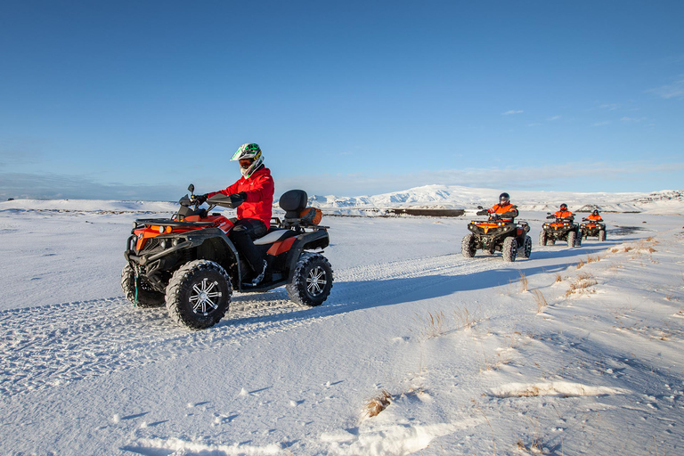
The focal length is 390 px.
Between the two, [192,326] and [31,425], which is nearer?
[31,425]

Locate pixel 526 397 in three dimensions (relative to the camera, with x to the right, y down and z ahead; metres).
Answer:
(1.11, 1.02, 2.35)

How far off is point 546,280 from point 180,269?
6.56m

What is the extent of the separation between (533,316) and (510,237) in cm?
743

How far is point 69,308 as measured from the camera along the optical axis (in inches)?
191

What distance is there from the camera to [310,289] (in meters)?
5.50

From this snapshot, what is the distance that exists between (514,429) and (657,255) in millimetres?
11708

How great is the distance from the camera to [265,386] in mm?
2867

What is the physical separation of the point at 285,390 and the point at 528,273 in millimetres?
7472

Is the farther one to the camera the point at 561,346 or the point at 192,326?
the point at 192,326

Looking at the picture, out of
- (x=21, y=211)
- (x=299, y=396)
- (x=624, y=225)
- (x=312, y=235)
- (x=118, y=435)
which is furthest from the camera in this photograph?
(x=624, y=225)

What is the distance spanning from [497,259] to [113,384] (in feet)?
35.3

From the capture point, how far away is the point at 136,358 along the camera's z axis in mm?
3398

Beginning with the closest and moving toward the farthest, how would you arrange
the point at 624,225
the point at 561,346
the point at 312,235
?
1. the point at 561,346
2. the point at 312,235
3. the point at 624,225

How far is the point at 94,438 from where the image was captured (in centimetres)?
222

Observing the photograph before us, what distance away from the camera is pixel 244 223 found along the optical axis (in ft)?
16.9

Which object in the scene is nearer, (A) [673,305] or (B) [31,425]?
(B) [31,425]

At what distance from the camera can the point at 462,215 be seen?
58.1 m

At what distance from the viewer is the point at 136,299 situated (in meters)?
4.59

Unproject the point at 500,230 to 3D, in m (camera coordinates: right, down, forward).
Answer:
(4.68, 0.07, 11.53)

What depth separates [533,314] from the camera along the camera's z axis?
460cm

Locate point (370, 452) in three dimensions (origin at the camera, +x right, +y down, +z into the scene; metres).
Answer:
(0.15, 1.15, 1.99)

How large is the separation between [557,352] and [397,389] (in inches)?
54.2
